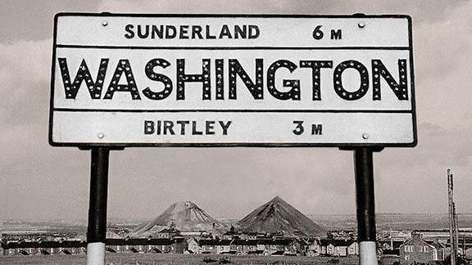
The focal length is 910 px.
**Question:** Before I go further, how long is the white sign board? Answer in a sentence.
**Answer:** That's around 1.50 meters.

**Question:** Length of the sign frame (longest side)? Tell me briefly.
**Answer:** About 1.51 meters.

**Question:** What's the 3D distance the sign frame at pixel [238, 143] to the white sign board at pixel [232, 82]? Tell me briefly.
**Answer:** Around 0.26 meters, point to point.

